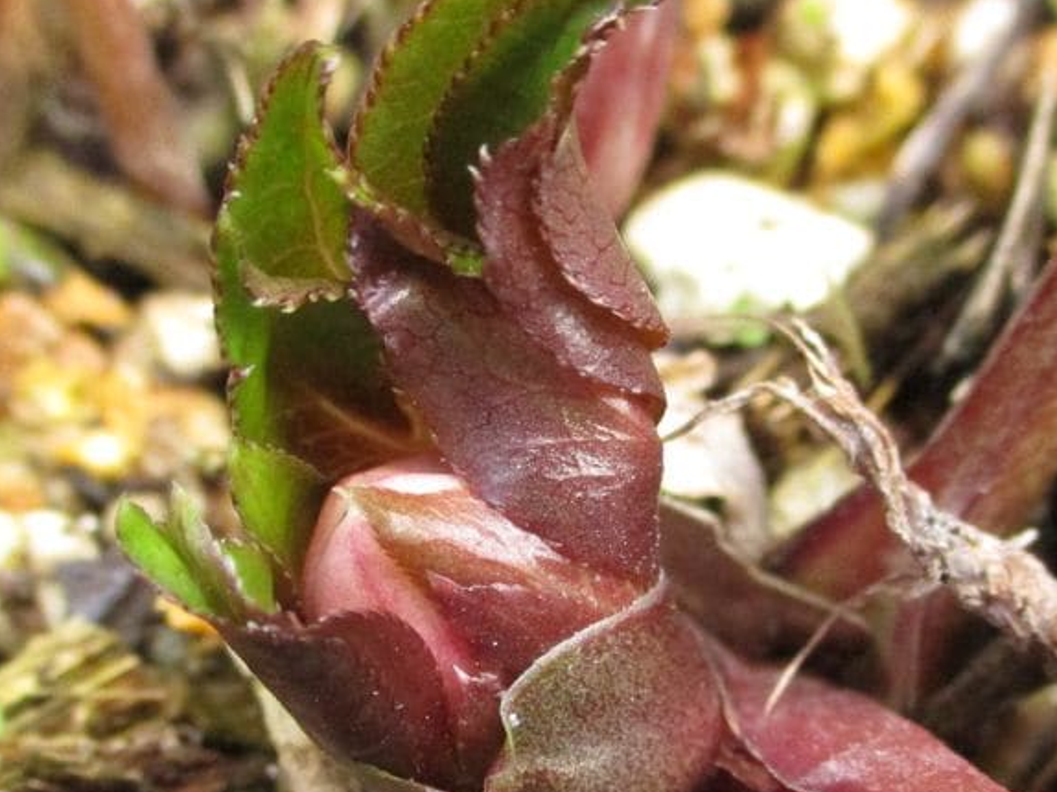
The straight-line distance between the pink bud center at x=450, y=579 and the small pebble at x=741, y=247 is 3cm.
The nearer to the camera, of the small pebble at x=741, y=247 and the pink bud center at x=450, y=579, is the pink bud center.
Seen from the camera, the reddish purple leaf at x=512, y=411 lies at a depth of 6cm.
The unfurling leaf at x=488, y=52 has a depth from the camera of 6cm.
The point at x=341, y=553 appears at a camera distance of 6cm.
